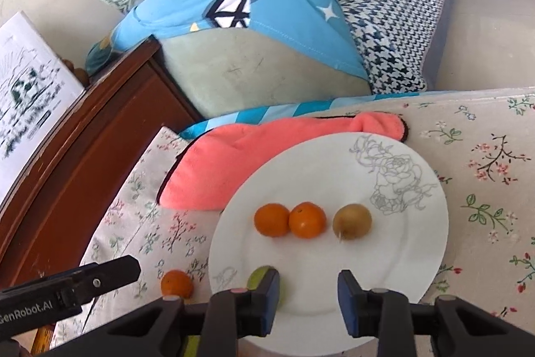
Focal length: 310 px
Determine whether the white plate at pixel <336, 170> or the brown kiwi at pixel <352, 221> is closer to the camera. the brown kiwi
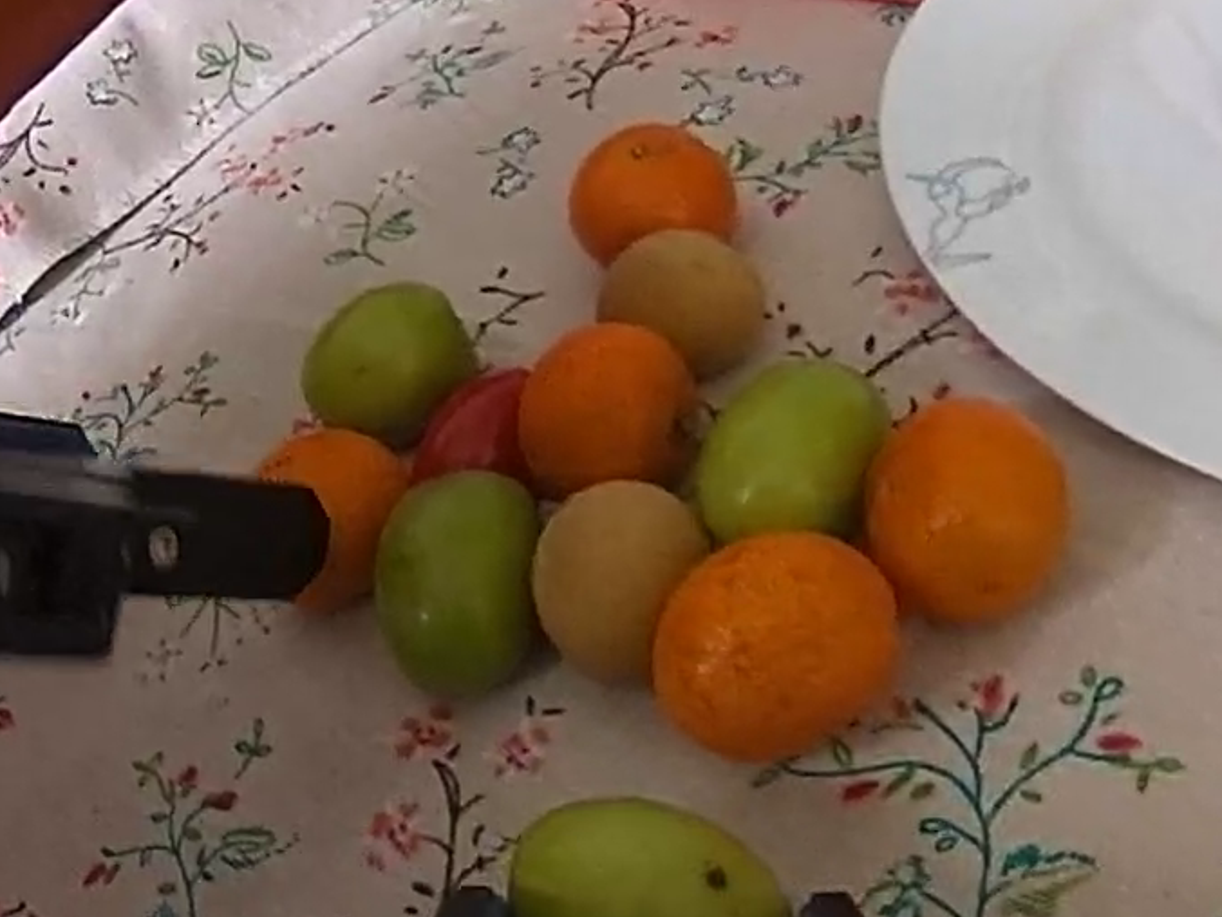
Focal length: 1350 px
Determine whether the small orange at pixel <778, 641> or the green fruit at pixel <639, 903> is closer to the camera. the green fruit
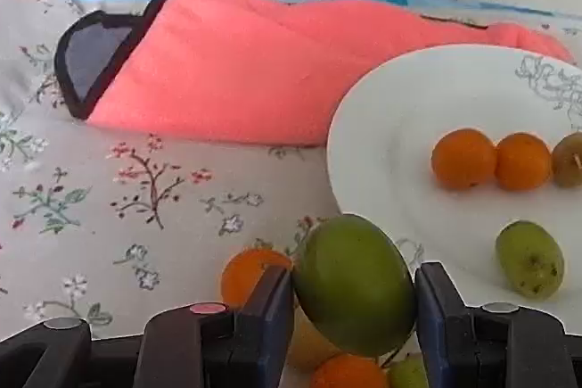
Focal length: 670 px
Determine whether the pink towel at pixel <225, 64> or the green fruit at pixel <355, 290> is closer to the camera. the green fruit
